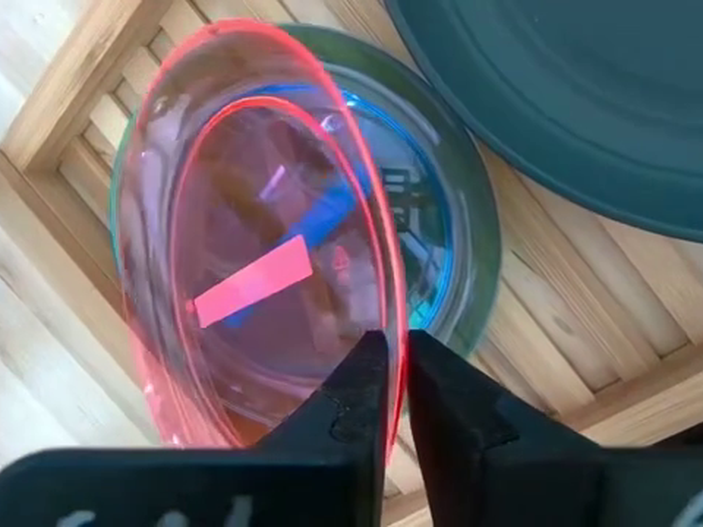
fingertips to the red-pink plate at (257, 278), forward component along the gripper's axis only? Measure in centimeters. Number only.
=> 5.6
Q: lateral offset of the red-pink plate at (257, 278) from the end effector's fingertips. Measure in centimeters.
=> left: 4.5
